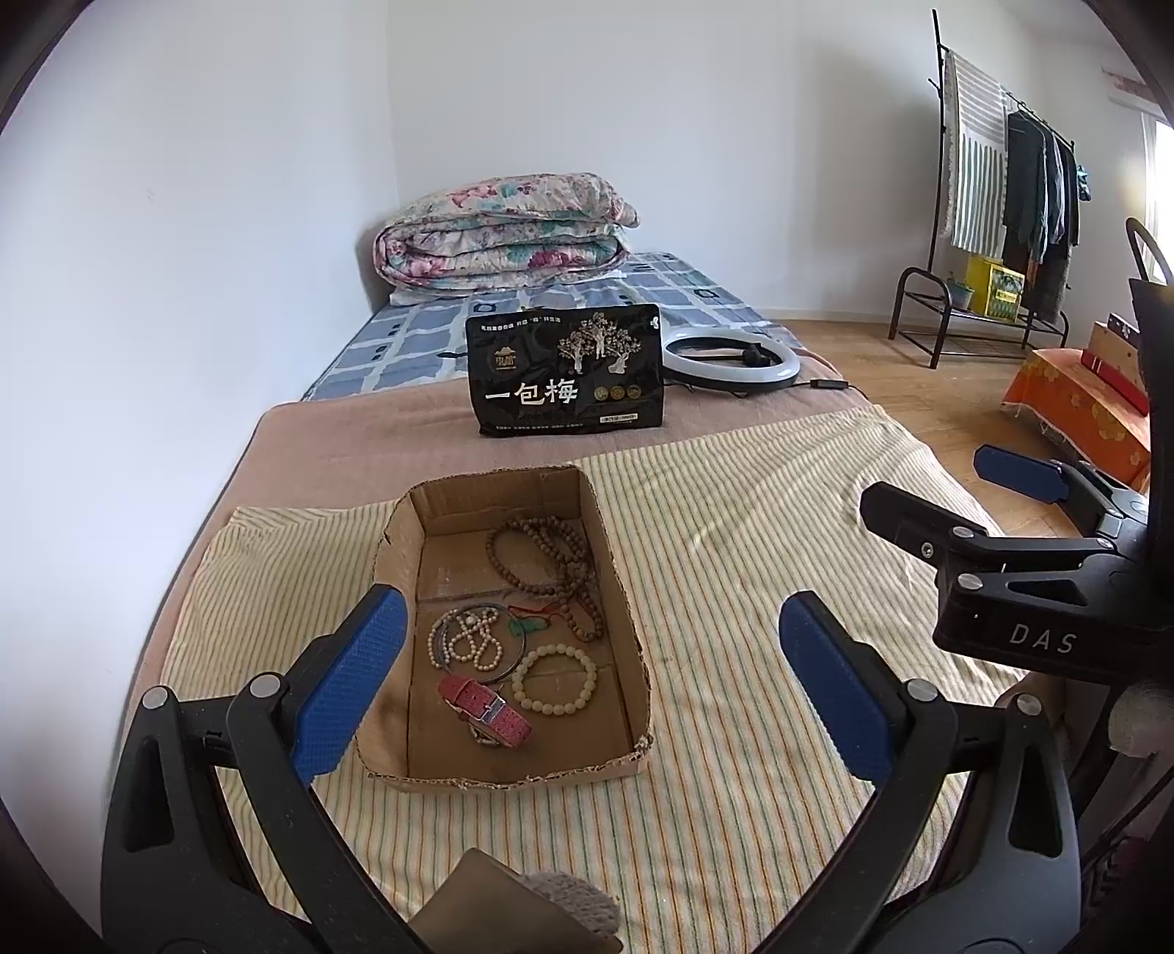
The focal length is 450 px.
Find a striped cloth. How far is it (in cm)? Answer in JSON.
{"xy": [771, 529], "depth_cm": 41.3}
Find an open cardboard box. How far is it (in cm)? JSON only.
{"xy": [608, 612], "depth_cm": 32.9}
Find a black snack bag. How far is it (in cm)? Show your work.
Location: (565, 370)
Edge pixels: (468, 375), (662, 366)
Size in the image = √((662 − 468)² + (375 − 366)²) = 194 px
Real size ≈ 23.7 cm
Depth = focal length × real size / size in the image = 450 × 23.7 / 194 = 55.0 cm
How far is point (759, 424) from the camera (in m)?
0.570
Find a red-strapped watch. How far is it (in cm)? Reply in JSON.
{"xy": [483, 710], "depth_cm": 22.5}
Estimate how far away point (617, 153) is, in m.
1.421
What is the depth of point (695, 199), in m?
1.556
